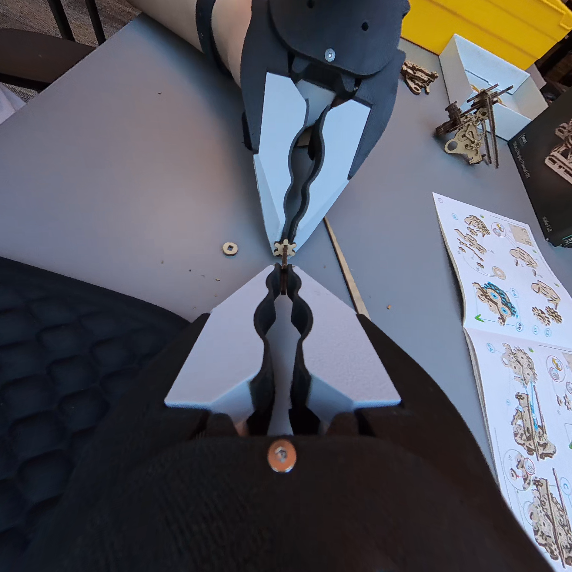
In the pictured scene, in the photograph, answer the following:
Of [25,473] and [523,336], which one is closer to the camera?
[25,473]

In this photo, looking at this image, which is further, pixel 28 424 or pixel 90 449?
pixel 28 424

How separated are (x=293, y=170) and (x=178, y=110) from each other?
0.11 metres

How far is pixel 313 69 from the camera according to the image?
0.14m

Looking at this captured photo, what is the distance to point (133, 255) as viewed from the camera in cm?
15.1

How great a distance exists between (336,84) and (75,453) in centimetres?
22.4

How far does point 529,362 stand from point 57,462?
31.3cm

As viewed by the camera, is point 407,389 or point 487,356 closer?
point 407,389

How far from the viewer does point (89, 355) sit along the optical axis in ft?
0.36

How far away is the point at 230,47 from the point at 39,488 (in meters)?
0.28

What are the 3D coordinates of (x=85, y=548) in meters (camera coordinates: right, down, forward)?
(-0.032, 0.042, 0.039)

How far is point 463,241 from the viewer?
0.25 m

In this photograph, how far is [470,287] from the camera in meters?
0.22

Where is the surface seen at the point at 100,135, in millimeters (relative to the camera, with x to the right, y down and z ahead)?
(-136, -110, 178)

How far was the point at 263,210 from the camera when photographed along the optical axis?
15.9 centimetres

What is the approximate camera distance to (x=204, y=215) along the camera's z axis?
0.18 meters

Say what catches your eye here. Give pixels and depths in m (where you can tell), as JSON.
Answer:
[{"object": "yellow bin", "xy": [483, 20], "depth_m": 0.393}, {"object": "thin dark wooden pin", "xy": [283, 279]}, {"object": "part-built wooden model", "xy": [467, 136], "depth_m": 0.294}, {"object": "white box", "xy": [486, 76], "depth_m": 0.450}]

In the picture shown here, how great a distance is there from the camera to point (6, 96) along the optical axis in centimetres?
20.7
